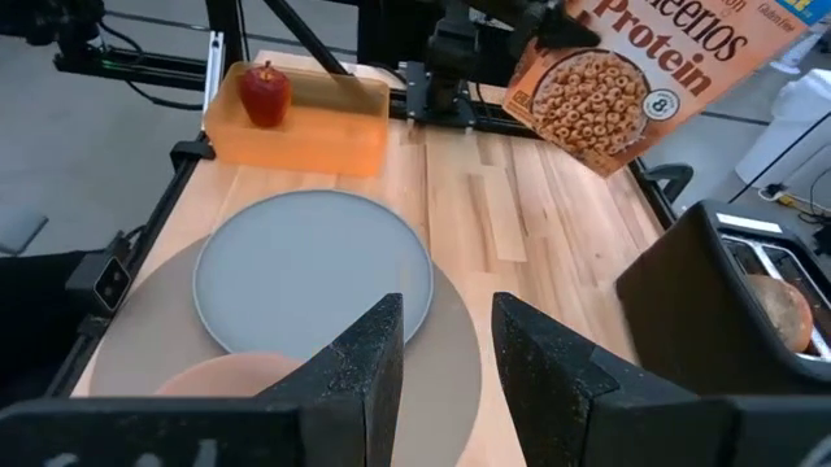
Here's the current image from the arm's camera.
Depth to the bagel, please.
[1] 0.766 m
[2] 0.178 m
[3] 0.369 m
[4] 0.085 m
3
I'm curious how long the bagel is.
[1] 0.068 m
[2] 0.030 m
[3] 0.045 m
1
